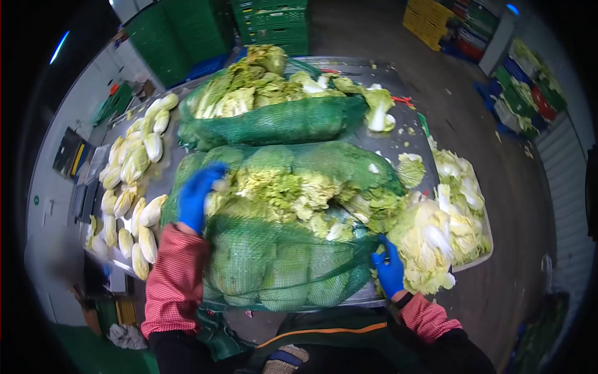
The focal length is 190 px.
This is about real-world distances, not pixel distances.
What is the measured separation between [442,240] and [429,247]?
4.6cm

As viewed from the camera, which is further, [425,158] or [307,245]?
[425,158]

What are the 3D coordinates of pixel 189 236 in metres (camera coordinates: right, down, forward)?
(-0.201, 0.070, 0.263)

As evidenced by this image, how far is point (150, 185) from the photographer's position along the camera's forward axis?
73.1 cm

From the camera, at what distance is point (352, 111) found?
646mm

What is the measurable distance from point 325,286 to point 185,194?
1.211ft

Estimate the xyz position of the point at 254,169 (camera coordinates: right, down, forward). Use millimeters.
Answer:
(-138, -62, 449)

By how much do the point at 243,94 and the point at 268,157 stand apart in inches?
10.69

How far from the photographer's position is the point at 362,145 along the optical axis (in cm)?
65.9

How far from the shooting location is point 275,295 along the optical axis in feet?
1.269

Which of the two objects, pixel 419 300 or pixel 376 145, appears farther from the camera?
pixel 376 145

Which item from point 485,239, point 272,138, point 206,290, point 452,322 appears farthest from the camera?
point 485,239

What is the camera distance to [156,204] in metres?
0.547

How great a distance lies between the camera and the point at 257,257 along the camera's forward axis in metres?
0.356

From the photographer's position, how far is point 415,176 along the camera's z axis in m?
0.437

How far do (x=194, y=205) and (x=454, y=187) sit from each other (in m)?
0.933

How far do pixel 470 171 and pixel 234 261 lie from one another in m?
1.143

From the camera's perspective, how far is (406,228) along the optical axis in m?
0.473

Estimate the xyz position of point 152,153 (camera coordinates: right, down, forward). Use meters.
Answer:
(-0.769, -0.199, 0.671)

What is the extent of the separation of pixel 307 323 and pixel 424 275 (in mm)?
359

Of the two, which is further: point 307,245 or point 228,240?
point 307,245

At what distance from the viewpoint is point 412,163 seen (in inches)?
16.95

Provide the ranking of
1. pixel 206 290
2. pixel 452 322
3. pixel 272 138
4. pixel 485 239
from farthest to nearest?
pixel 485 239
pixel 272 138
pixel 206 290
pixel 452 322
